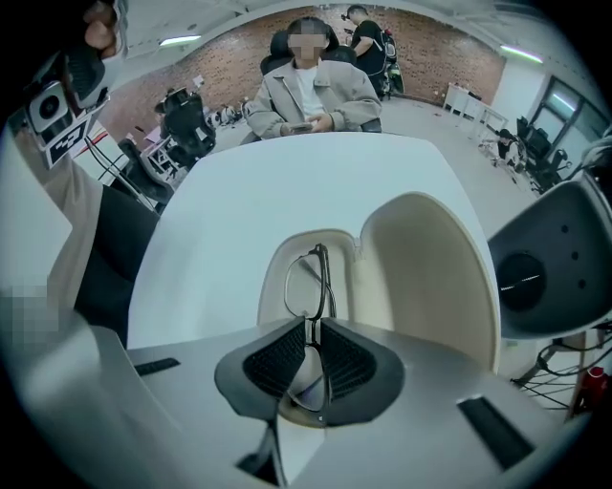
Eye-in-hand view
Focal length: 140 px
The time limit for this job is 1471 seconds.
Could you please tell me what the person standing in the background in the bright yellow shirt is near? The person standing in the background is wearing a black shirt, not a bright yellow one, and is near the brick wall.
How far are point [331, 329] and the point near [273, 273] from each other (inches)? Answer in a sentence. The 3D distance between point [331, 329] and the point near [273, 273] comes to 3.4 inches.
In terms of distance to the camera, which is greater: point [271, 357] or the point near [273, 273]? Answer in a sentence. In terms of distance to the camera, between point [271, 357] and the point near [273, 273] the larger belongs to the point near [273, 273].
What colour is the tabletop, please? White
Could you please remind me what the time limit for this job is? The time limit for this job is 1471 seconds.
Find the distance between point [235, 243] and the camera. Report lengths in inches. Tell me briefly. Point [235, 243] has a depth from the camera of 7.0 inches.
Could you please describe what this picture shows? A gripper is positioned over a pair of glasses in an open case on a table, with a person seated across from it and another person standing in the background of an office-like room.
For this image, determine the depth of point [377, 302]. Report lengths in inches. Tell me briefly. The depth of point [377, 302] is 4.6 inches.
